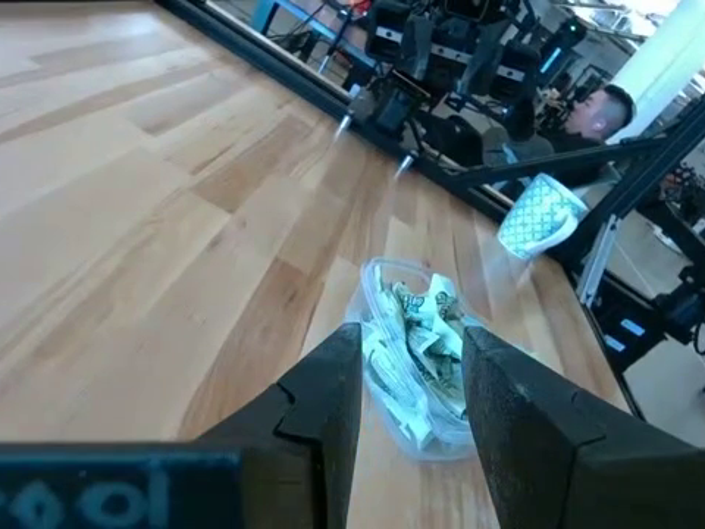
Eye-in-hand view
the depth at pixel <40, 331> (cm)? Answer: 22.7 cm
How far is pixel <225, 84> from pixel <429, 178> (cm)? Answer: 32.2 cm
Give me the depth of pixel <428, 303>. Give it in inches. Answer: 12.0 in
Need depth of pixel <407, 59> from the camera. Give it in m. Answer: 0.530 m
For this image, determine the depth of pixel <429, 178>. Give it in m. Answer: 0.731 m
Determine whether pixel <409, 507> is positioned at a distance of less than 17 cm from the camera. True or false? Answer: False
